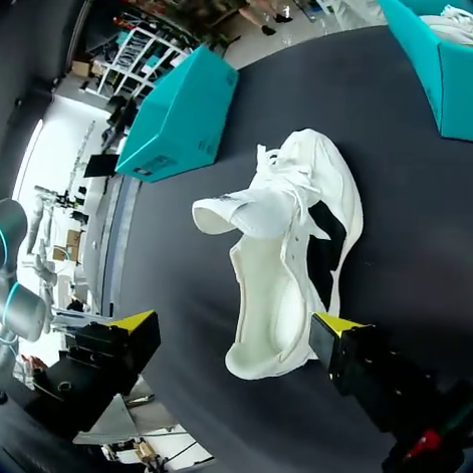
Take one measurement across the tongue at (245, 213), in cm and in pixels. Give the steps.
Actual span ≈ 8.2 cm
Opposite edges: (193, 213), (292, 213)
Span in the image = 292 − 193 = 99 px
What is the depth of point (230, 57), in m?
2.108
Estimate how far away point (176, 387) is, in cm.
40.7
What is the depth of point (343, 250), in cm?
20.7
